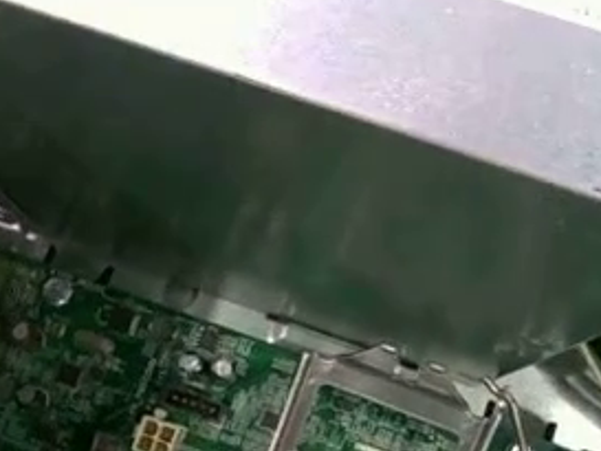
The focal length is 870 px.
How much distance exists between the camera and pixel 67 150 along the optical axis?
15.5 cm

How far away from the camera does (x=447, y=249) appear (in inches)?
5.25

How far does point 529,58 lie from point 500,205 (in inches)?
0.71

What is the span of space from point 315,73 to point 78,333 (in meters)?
0.153

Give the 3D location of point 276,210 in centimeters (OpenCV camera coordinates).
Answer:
(-0.4, -0.2, 14.6)

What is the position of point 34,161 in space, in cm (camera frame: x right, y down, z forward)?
(-5.2, -1.2, 17.2)

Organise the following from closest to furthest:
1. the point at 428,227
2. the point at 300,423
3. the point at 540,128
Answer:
1. the point at 540,128
2. the point at 428,227
3. the point at 300,423

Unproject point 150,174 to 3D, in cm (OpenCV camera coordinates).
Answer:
(-2.6, -0.8, 15.2)

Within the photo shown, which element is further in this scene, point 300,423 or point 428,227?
point 300,423

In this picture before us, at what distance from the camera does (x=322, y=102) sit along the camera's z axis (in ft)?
0.331

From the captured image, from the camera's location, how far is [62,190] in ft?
0.612

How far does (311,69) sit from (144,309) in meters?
0.147

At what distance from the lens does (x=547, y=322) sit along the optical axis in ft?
0.501

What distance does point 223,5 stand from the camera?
10.4 centimetres

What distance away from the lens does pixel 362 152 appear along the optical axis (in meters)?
0.109

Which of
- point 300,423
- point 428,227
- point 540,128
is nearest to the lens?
point 540,128

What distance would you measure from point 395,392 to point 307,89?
139 millimetres

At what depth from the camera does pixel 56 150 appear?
6.19 inches

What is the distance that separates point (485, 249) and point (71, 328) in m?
0.142

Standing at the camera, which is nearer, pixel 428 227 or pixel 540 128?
pixel 540 128

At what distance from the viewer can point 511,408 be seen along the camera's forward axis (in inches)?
8.97
